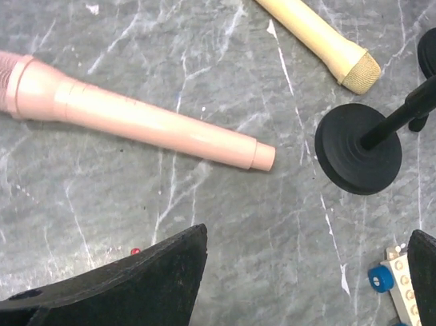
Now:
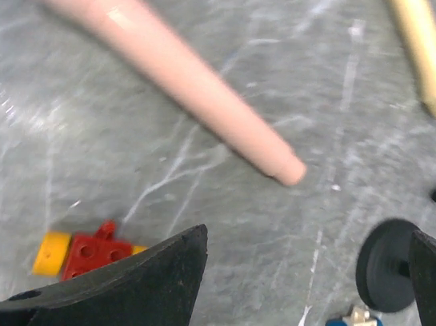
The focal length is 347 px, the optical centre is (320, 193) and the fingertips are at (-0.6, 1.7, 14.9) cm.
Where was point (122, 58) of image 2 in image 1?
[97, 131]
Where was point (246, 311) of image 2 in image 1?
[286, 287]
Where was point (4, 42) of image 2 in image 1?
[16, 159]
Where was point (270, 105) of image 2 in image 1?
[227, 116]
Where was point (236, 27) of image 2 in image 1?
[172, 73]
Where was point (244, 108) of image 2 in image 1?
[203, 126]
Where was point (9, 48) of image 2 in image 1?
[20, 161]
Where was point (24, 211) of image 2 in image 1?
[74, 268]
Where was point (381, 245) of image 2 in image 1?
[384, 187]
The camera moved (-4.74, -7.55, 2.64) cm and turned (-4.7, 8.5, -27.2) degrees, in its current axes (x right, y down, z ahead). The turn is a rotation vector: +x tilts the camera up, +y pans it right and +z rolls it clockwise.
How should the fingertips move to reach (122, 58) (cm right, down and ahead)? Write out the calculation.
Match in image 1: (97, 131)
Lens distortion: small
Without the rotation = (97, 131) rotated by (4.7, -8.5, 27.2) degrees = (80, -29)
Shift in y = -29 - 58 = -87 px
Pixels from centre = -29 - 193 = -222 px
Depth = (focal length × move down - pixels from centre × move ahead) / shift = (347 × (-7.55) - (-222) × 2.64) / (-87) = (-2619.85 - (-586.08)) / (-87) = -2033.77 / (-87) = 23.4 cm
Right of the camera ≈ -13.6 cm
Down from the camera ≈ -9.2 cm
Offset = (right, down, depth) - fingertips = (-13.6, -9.2, 23.4) - (-0.6, 1.7, 14.9) = (-13.0, -10.9, 8.5) cm
Between the fingers? no
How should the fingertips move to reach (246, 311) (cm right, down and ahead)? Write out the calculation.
Match in image 1: (286, 287)
Lens distortion: small
Without the rotation = (286, 287) rotated by (4.7, -8.5, 27.2) degrees = (202, 222)
Shift in y = 222 - 311 = -89 px
Pixels from centre = 222 - 193 = 29 px
Depth = (focal length × move down - pixels from centre × move ahead) / shift = (347 × (-7.55) - 29 × 2.64) / (-89) = (-2619.85 - 76.56) / (-89) = -2696.41 / (-89) = 30.3 cm
Right of the camera = (x - centre x) × depth / focal length = (246 - 320) × 30.3 / 347 = -6.5 cm
Down from the camera = (y - centre y) × depth / focal length = (311 - 193) × 30.3 / 347 = 10.3 cm
Offset = (right, down, depth) - fingertips = (-6.5, 10.3, 30.3) - (-0.6, 1.7, 14.9) = (-5.9, 8.6, 15.4) cm
Between the fingers? no
